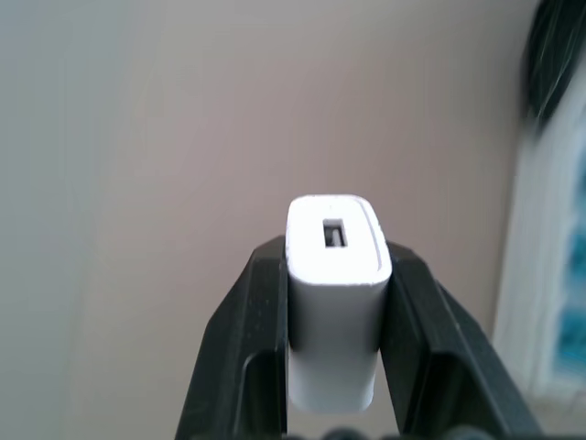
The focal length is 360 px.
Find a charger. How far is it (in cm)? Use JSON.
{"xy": [336, 303], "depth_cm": 7.5}
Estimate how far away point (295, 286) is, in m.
0.075
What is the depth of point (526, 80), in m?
0.226
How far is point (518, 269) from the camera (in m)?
0.214
